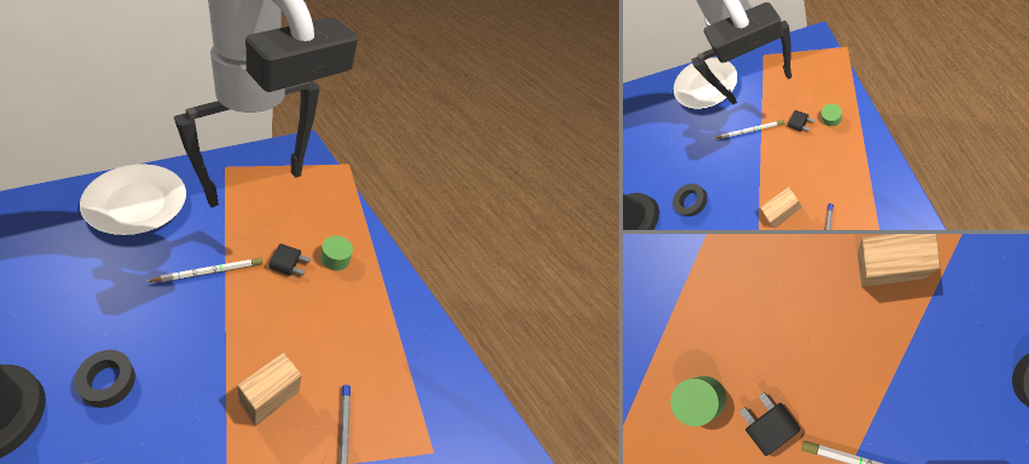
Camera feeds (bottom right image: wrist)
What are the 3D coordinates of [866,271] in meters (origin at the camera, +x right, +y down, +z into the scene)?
(0.031, -0.059, 0.276)

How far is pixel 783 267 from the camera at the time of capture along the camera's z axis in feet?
1.062

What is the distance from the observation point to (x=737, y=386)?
326 mm

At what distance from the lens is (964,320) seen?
323 millimetres

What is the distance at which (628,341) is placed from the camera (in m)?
0.327

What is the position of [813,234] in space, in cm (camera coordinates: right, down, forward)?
(-1.2, -10.3, 32.3)

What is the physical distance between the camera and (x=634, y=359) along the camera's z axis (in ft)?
1.072

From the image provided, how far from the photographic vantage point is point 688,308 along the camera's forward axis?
1.067 feet

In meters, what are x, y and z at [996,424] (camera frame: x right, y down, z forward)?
(0.157, 0.070, 0.325)

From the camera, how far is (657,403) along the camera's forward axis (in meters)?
0.327

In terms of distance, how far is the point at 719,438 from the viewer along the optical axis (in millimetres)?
327

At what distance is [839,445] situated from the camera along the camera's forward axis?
0.326 metres
